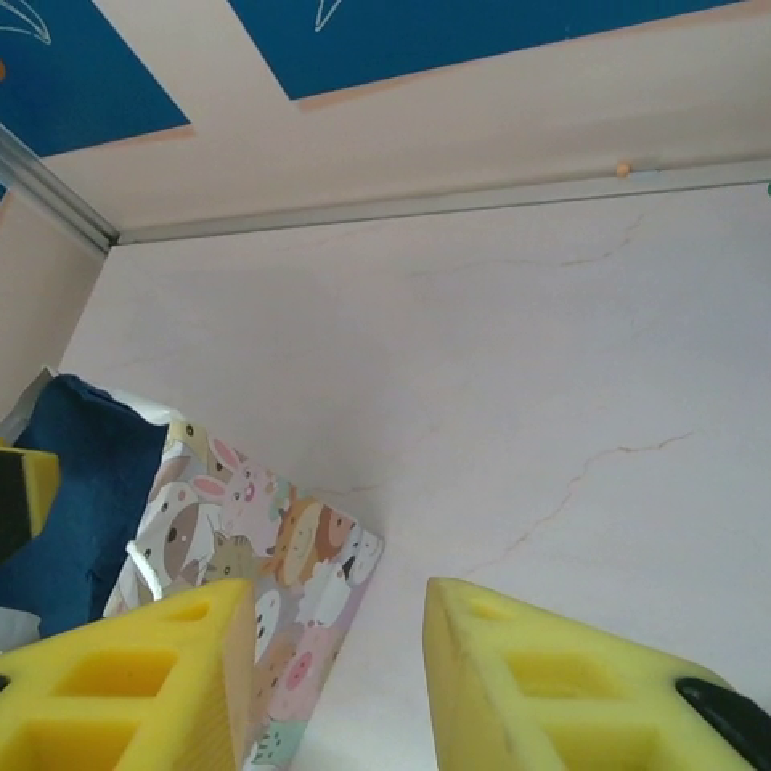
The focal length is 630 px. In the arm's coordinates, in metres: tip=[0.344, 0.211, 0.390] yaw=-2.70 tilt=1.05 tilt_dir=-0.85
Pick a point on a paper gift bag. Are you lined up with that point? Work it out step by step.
Paper gift bag: at (288, 562)
Going straight down, the gripper lands at: (595, 712)
Offset right in the image ≈ -0.148 m
Offset up in the image ≈ 0.077 m
Image right, in the arm's axes = (cos(yaw), sin(yaw)) = (cos(-2.70), sin(-2.70)) = (-0.904, -0.427)
Image up, in the arm's axes = (-sin(yaw), cos(yaw)) = (0.427, -0.904)
Move = offset right × image right + offset up × image up = -0.148 × (-0.904, -0.427) + 0.077 × (0.427, -0.904) = (0.167, -0.006) m
Target = tip + move = (0.344, 0.211) + (0.167, -0.006) = (0.511, 0.205) m
Distance to move = √(0.167² + (-0.006)²) = 0.167 m
Lined up (within 0.02 m)? 0.167 ≥ 0.02, so no
